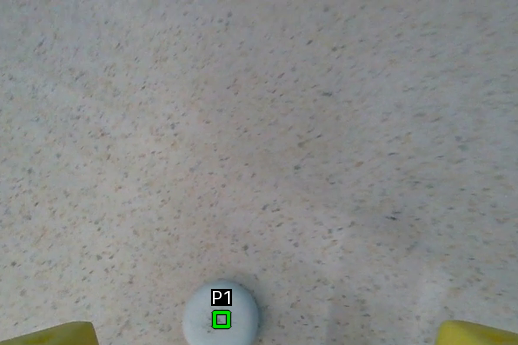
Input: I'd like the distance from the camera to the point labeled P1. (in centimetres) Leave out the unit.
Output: 21
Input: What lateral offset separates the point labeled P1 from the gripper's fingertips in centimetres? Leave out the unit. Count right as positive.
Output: -3
